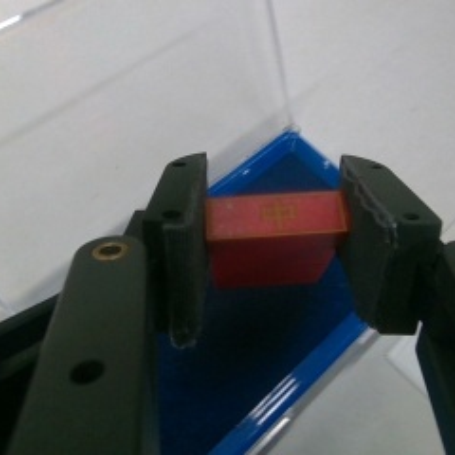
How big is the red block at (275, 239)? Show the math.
Real size ≈ 3.2 cm
Endpoints: (209, 243), (343, 235)
Apparent size = √((343 - 209)² + (243 - 235)²) = 134 px
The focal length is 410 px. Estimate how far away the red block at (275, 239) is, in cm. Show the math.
Distance = focal length · real size / apparent size = 410 · 3.2 / 134 = 9.8 cm
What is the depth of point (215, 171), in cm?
19.6
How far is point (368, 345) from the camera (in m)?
0.16
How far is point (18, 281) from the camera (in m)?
0.17
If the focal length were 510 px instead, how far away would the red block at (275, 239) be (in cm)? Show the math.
Distance = focal length · real size / apparent size = 510 · 3.2 / 134 = 12.2 cm
